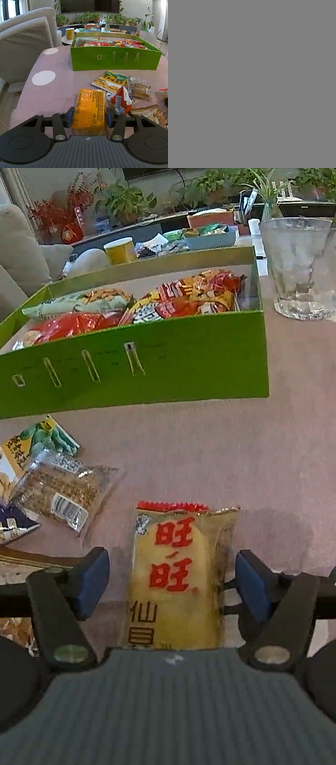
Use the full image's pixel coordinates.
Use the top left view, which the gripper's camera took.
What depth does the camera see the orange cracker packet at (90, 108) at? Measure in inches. 5.1
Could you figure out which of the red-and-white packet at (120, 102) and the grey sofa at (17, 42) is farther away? grey sofa
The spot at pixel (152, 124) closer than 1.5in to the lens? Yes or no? No
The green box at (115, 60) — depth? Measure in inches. 10.0
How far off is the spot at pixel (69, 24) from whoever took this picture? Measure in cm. 210.1
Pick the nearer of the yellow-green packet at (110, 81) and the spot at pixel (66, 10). yellow-green packet at (110, 81)
